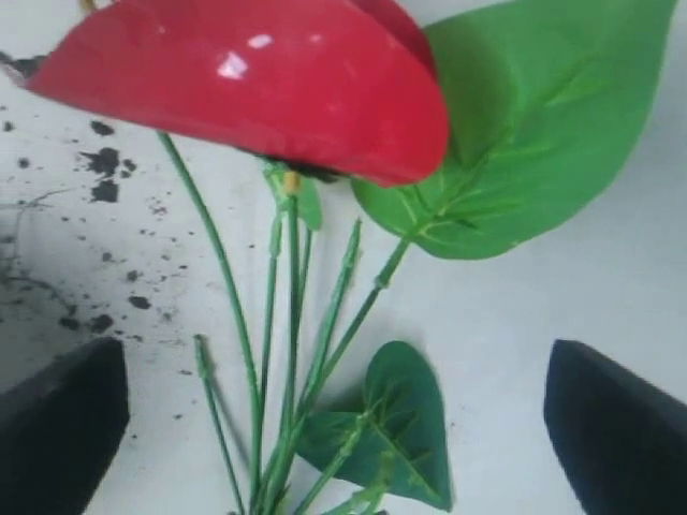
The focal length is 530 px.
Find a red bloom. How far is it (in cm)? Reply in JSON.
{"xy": [259, 87], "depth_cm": 10.6}
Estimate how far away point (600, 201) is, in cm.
25.6
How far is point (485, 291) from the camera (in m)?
0.255
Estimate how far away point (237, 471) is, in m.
0.250
